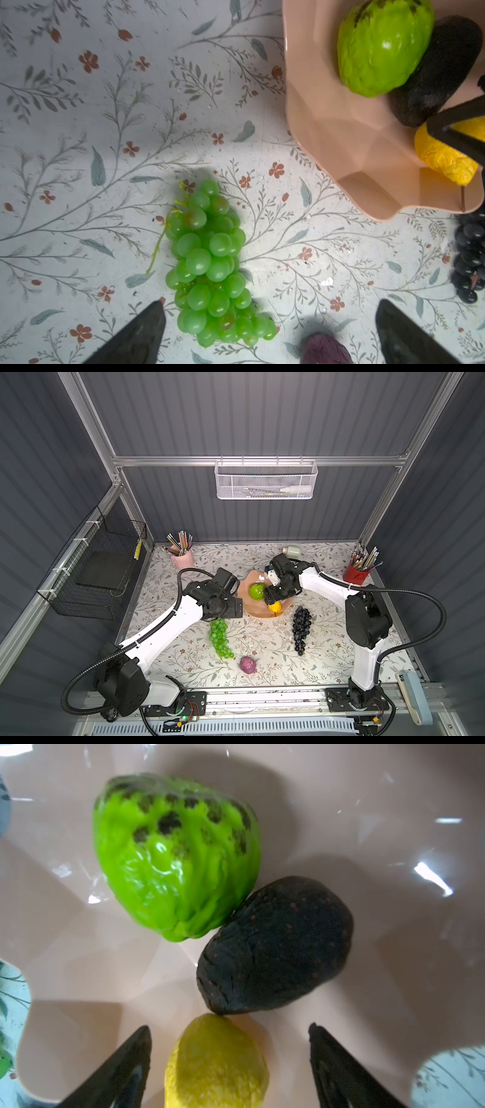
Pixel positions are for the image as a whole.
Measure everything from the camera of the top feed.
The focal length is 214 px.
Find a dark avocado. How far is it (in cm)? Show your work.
Position in the image: (435, 72)
Opposite edges: (420, 61), (459, 86)
Size in the image = √((459 - 420)² + (86 - 61)²) = 46 px
Physical size ≈ 4.2 cm
Depth = focal length × physical size / size in the image = 214 × 4.2 / 46 = 19.5 cm
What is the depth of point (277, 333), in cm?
25.4
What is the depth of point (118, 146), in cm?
20.6
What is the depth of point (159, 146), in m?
0.21
